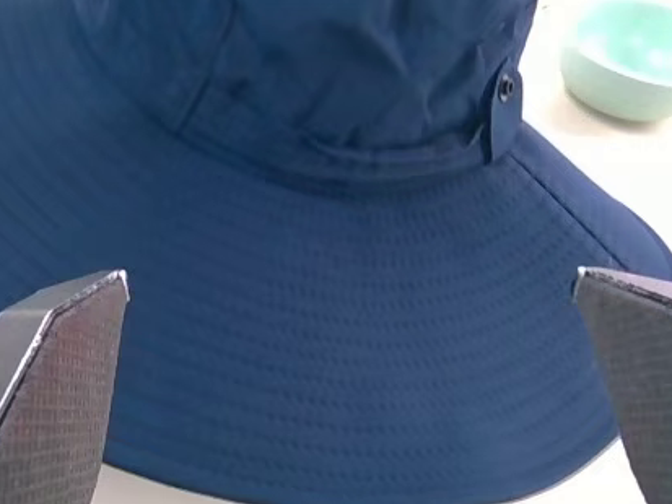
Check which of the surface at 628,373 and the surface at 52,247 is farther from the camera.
The surface at 52,247.

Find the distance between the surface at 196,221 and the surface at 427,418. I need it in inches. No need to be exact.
Around 3 inches.

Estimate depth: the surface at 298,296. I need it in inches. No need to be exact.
Around 7 inches.

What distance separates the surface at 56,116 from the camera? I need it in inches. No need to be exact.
Around 7 inches.

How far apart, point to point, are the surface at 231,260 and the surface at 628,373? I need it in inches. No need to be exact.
Around 4 inches.

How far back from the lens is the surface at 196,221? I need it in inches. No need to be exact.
Around 7 inches.

